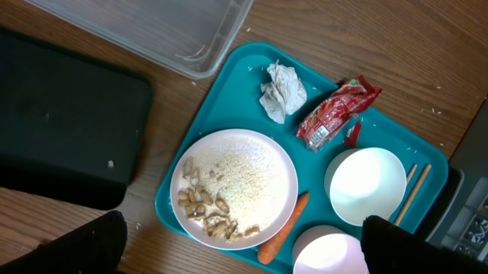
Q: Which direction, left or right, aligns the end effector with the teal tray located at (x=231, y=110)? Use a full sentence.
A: The side of the gripper that the teal tray located at (x=231, y=110) is on is the left.
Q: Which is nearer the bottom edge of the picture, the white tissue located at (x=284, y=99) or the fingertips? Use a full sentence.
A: The fingertips are closer to the bottom edge than the white tissue located at (x=284, y=99).
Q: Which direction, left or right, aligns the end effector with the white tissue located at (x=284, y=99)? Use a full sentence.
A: The side of the gripper that the white tissue located at (x=284, y=99) is on is the right.
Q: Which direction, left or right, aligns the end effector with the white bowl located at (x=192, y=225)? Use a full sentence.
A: The side of the gripper that the white bowl located at (x=192, y=225) is on is the left.
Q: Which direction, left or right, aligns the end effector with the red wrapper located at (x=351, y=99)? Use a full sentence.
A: The side of the gripper that the red wrapper located at (x=351, y=99) is on is the right.
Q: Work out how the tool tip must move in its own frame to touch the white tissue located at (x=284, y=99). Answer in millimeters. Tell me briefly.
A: Move the gripper 52mm to the right, 27mm down and 247mm forward.
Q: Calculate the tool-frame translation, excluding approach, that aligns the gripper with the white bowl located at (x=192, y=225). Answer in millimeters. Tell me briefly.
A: You'd move 77mm to the left and 206mm down.
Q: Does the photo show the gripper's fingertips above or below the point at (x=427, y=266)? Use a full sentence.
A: The gripper's fingertips appear above the point at (x=427, y=266) in the photo.
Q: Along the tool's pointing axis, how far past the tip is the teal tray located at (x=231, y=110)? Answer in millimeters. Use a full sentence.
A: Ignoring sideways offset, the teal tray located at (x=231, y=110) is ahead of the fingertips along the gripper's pointing direction by 268mm.
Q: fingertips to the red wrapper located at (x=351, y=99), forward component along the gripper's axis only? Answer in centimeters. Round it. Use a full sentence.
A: The gripper's remaining advance to be level with the red wrapper located at (x=351, y=99) is 27cm.
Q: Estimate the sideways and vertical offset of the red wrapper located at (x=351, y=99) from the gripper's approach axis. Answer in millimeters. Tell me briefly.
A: Move 153mm to the right and 34mm down.
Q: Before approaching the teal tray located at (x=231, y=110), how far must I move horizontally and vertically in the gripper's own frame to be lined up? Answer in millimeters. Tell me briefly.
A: Move the gripper 19mm to the left and 51mm down.
